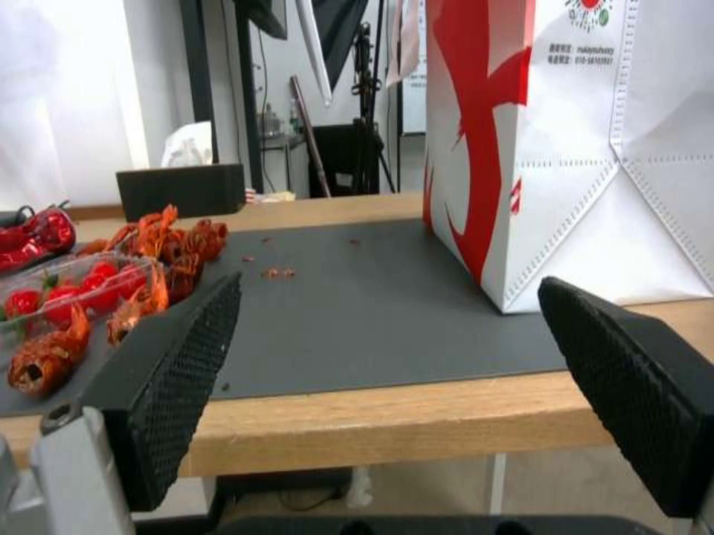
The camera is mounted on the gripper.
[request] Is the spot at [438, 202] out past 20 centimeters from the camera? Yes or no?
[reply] yes
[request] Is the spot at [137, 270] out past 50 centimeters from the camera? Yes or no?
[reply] no
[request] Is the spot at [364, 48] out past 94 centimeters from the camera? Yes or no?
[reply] yes
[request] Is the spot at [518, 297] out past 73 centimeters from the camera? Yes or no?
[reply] no
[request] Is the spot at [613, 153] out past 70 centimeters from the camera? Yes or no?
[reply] no
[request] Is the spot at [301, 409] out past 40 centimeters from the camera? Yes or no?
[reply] no
